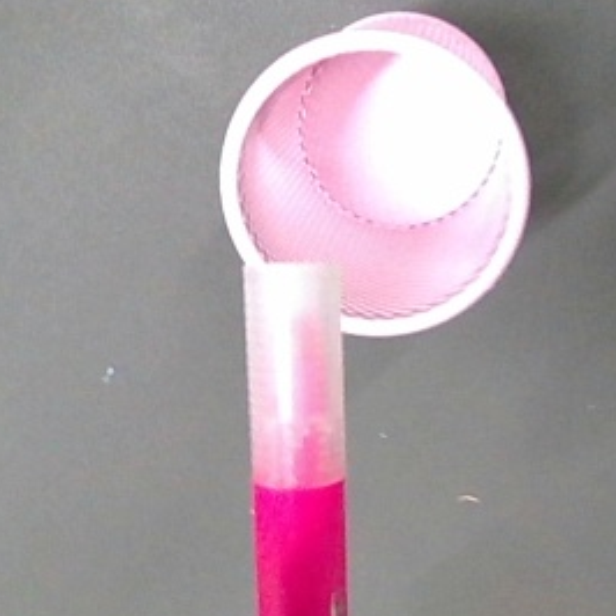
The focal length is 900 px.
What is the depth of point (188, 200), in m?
0.37
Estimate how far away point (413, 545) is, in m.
0.44
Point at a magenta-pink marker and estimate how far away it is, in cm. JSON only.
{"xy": [292, 299], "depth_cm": 13.3}
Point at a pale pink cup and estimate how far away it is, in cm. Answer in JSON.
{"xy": [374, 149], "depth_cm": 34.5}
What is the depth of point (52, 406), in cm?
42.4
